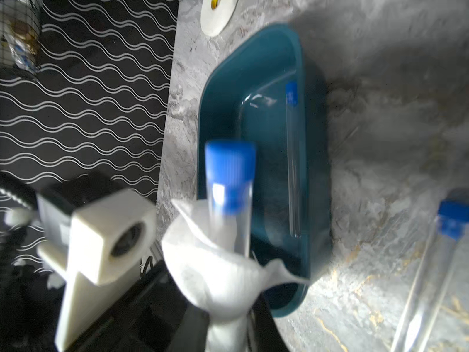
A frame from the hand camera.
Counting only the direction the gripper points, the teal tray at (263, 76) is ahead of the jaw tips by 20.8 cm.
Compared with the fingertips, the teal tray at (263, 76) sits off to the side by 3.7 cm to the right.
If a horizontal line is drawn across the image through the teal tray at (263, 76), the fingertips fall below it.
